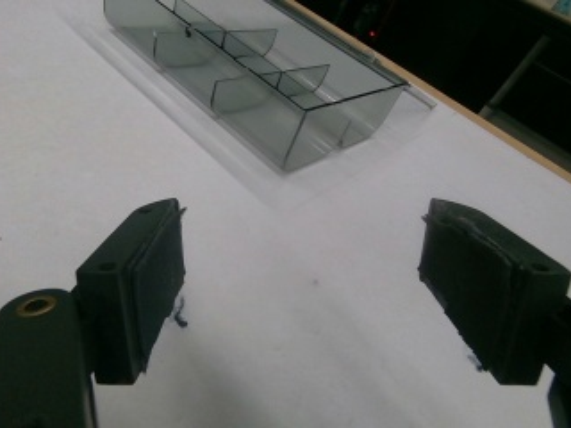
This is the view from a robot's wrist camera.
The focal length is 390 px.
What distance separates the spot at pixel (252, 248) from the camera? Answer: approx. 17.6 centimeters
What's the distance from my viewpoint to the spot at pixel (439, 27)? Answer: approx. 160.7 centimeters
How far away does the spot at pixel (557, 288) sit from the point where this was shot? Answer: approx. 6.9 centimeters
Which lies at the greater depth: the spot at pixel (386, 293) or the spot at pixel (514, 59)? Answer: the spot at pixel (514, 59)
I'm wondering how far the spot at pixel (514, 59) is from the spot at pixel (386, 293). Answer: approx. 157.2 centimeters
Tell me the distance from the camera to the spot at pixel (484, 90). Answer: approx. 150.9 centimeters
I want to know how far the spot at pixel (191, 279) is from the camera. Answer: approx. 15.3 centimeters
